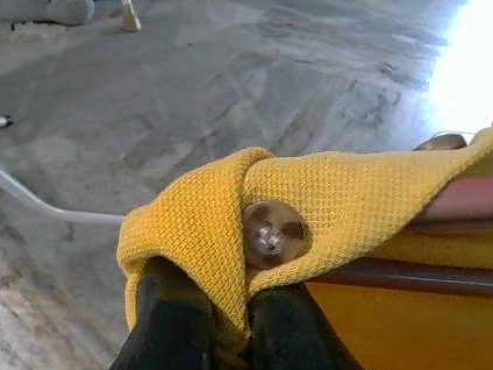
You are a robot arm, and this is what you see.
The real-world width of the round brownish screw-like fitting at [276, 235] is close to 1.1 cm.
The camera's distance to the round brownish screw-like fitting at [276, 235] comes out to 8.0 cm.
